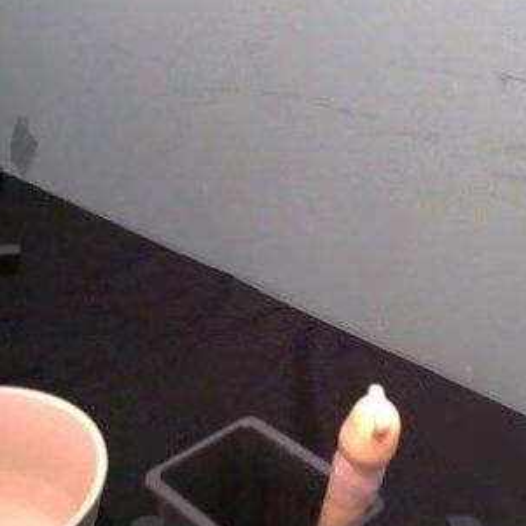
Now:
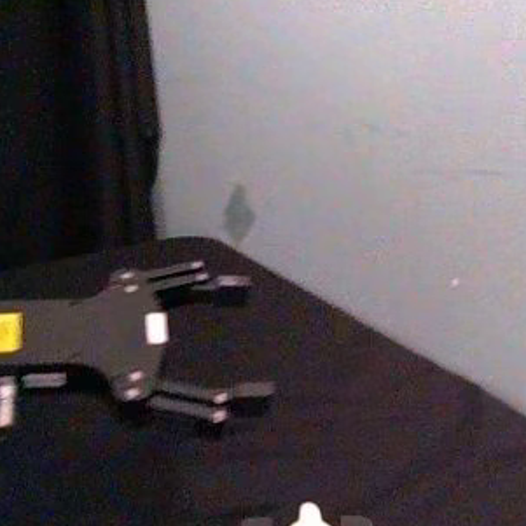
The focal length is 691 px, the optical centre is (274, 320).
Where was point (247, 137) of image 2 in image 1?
[23, 68]
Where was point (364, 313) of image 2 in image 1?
[138, 226]
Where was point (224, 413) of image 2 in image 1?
out of view
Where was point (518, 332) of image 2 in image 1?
[255, 225]
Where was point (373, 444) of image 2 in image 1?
[133, 321]
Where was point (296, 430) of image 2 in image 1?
[67, 316]
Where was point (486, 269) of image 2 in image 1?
[227, 174]
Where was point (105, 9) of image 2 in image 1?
out of view
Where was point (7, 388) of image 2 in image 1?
out of view
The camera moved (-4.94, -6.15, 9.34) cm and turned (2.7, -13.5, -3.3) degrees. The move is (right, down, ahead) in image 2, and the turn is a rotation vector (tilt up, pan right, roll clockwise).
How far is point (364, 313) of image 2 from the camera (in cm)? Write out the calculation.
In image 1: (138, 226)
Lens distortion: small
With the camera's turn undone = (138, 226) rotated by (-2.7, 13.5, 3.3) degrees = (307, 258)
Disparity in x = 307 - 364 = -57 px
Pixels from centre = 307 - 274 = 33 px
Depth = (focal length * move right - pixels from centre * move ahead) / disparity = (691 * (-4.94) - 33 * 9.34) / (-57) = (-3413.54 - 308.22) / (-57) = -3721.76 / (-57) = 65.3 cm
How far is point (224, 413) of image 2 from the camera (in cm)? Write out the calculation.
In image 1: out of view, so can't triangulate
Depth ~ 32.5 cm
